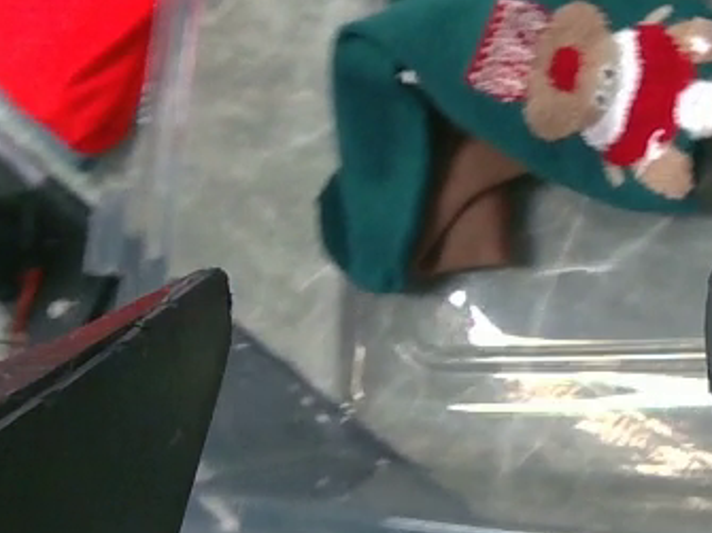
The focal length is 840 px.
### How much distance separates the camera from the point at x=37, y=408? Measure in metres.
Approximately 0.095 m

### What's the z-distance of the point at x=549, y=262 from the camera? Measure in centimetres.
Approximately 32.2 cm

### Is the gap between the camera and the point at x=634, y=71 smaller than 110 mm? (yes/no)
No

